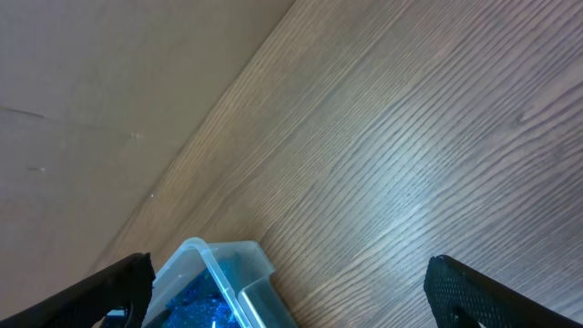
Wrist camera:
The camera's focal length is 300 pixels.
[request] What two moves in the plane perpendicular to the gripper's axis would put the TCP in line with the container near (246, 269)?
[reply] left: 2.6 inches, down: 10.2 inches
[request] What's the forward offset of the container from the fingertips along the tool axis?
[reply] approximately 10.4 inches
